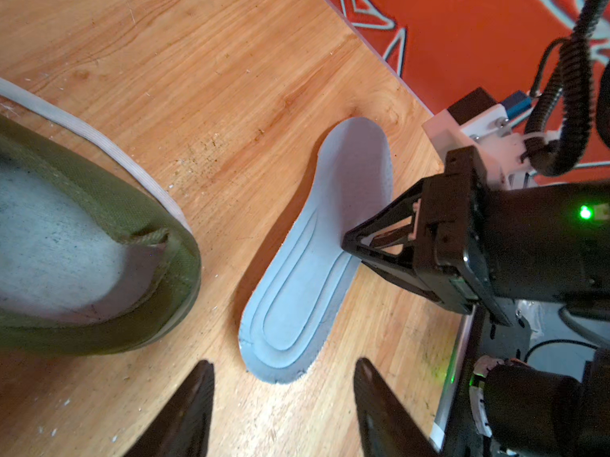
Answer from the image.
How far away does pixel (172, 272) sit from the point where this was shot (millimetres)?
I'd estimate 120 mm.
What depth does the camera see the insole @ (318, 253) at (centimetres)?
About 22.5 cm.
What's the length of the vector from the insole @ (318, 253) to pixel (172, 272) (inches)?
Approximately 5.0 in.
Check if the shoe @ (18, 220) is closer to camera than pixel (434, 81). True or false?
True
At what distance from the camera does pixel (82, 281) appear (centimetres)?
It's roughly 14.0 cm from the lens.
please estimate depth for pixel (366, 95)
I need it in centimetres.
That's 30.7 cm.
